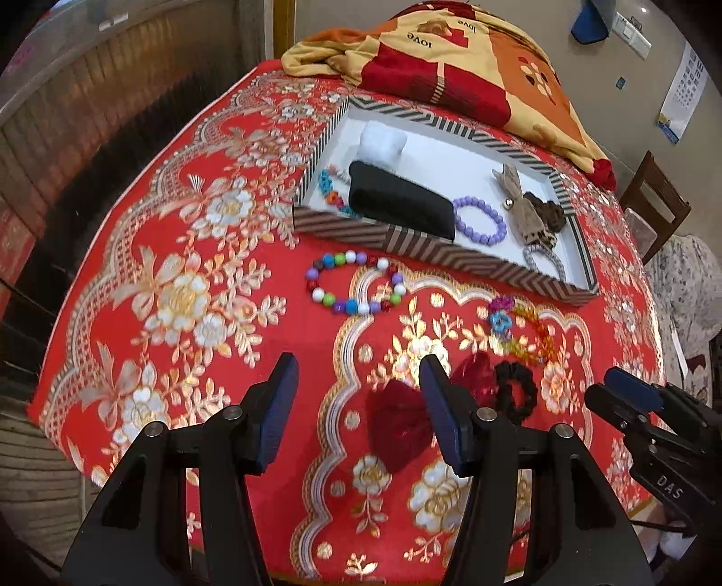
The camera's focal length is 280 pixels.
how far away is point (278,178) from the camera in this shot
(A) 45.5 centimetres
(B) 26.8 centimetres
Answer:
(B) 26.8 centimetres
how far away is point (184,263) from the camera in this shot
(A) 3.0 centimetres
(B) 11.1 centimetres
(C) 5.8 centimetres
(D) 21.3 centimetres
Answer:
(D) 21.3 centimetres
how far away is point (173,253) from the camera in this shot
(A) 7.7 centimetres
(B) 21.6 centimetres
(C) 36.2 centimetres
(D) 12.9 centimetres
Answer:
(B) 21.6 centimetres
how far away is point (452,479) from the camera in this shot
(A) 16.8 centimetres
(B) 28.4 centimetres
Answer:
(A) 16.8 centimetres
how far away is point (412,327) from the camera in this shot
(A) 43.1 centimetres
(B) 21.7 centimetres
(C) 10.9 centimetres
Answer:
(B) 21.7 centimetres
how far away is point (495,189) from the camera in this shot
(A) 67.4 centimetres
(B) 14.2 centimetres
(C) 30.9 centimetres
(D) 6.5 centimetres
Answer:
(C) 30.9 centimetres
